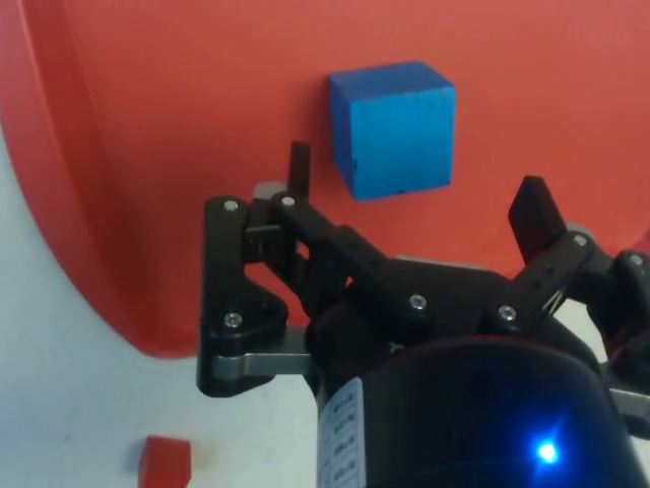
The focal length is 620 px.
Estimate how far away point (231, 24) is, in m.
0.287
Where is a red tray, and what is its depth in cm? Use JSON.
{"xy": [183, 92], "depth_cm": 29.9}
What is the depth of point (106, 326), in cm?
36.5
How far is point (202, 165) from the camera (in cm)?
32.1
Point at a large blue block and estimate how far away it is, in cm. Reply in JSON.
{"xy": [392, 127], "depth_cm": 27.7}
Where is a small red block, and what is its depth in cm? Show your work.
Pixel: (164, 462)
Edges: (139, 461), (190, 461)
Size in pixels = 190 − 139 = 51 px
Real size ≈ 3.3 cm
Depth = focal length × real size ÷ size in pixels = 620 × 3.3 ÷ 51 = 40.1 cm
